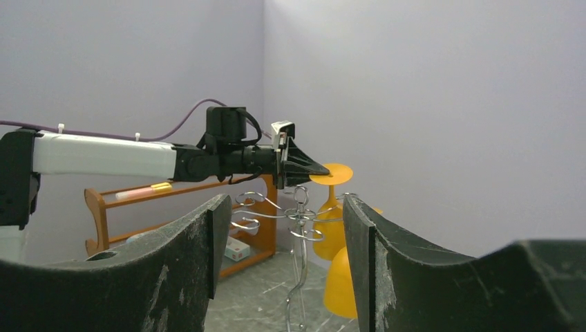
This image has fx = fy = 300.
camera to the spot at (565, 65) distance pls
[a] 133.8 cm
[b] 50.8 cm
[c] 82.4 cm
b
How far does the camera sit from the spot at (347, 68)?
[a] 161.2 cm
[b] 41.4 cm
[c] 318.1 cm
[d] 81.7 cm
d
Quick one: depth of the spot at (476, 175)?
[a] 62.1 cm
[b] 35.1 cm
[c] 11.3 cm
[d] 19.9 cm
a
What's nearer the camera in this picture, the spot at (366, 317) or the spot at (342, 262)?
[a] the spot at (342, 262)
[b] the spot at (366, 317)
b
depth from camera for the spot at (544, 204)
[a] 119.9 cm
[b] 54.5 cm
b
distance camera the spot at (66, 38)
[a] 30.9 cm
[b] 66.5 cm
b
